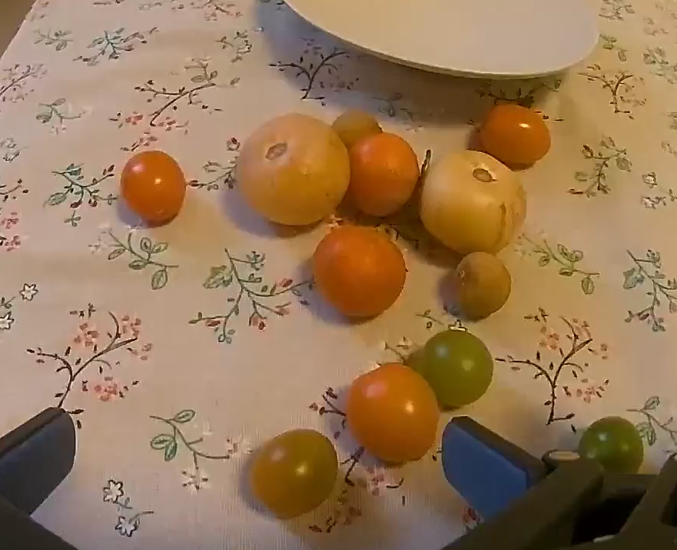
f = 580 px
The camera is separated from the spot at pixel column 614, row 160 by 30.3 cm.
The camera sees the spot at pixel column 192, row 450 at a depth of 20.6 cm.
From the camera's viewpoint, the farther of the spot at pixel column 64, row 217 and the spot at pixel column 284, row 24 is the spot at pixel column 284, row 24.
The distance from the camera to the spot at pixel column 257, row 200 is 24.8 cm.
